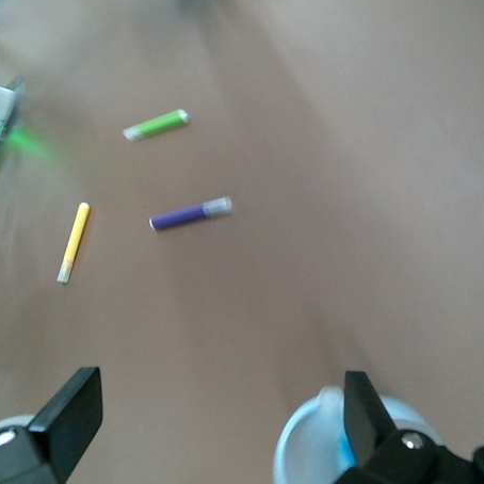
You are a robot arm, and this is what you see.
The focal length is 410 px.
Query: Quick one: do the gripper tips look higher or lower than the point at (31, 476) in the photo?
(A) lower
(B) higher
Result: B
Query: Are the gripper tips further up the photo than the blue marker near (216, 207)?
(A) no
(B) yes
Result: A
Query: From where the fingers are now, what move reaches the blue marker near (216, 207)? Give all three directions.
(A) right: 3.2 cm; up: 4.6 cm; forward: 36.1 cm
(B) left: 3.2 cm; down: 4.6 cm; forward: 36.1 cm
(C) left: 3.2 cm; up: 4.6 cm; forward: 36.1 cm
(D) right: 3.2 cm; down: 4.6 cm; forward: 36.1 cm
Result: C
